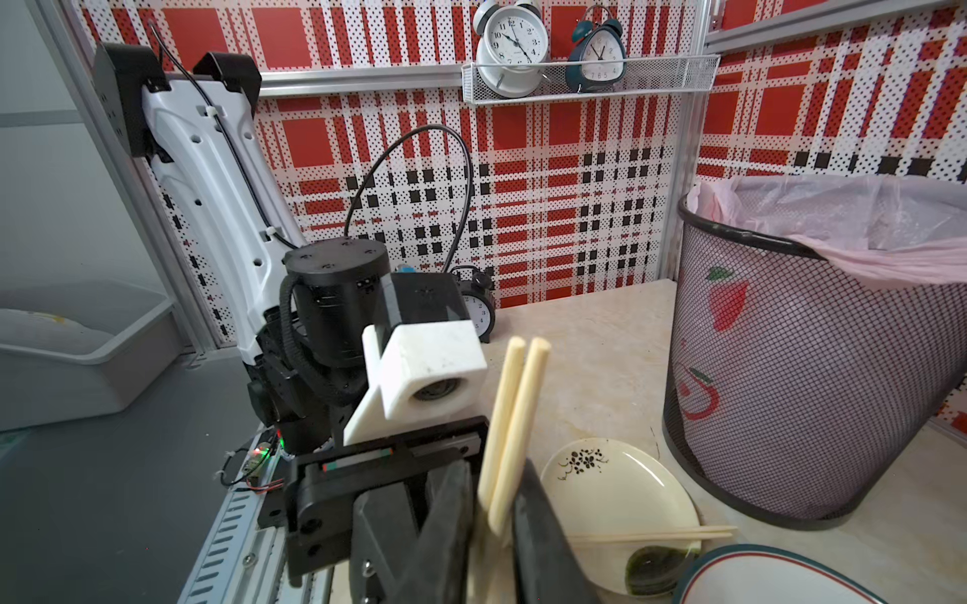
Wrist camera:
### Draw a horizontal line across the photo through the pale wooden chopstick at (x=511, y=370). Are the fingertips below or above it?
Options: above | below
below

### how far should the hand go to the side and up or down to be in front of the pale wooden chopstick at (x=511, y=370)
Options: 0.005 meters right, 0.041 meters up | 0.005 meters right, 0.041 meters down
0.005 meters right, 0.041 meters up

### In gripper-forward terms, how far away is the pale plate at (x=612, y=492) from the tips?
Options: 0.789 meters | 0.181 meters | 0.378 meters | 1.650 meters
0.181 meters

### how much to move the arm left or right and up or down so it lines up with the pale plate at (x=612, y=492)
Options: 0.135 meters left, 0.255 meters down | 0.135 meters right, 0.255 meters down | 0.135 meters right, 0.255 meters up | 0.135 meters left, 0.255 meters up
0.135 meters right, 0.255 meters down

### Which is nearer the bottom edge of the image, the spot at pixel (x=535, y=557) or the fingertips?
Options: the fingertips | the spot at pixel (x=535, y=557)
the spot at pixel (x=535, y=557)

